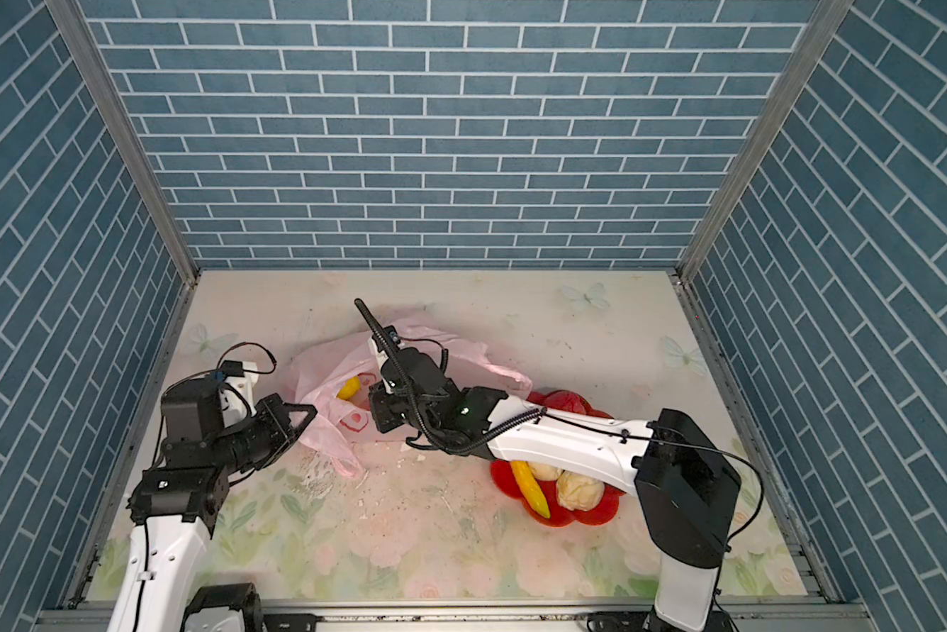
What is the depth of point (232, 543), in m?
0.844
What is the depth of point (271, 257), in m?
1.252
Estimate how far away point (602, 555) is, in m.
0.834
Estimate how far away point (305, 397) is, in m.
0.768
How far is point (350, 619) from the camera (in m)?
0.786
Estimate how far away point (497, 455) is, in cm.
60.1
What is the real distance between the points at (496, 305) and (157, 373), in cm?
74.9
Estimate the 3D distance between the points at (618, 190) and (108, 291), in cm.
102.6
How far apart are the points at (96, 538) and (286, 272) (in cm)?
64.3
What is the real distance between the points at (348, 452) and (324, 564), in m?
0.202
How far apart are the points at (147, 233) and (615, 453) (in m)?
1.011
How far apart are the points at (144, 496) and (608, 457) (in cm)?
46.8
